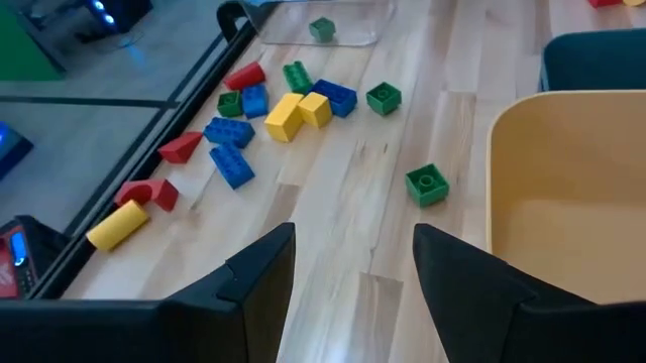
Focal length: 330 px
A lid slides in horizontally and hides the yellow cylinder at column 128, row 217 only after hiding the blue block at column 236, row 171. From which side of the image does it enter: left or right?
Right.
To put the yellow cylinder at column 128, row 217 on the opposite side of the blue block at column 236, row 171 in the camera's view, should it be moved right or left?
Right.
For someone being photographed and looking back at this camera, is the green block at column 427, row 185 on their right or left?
Left.
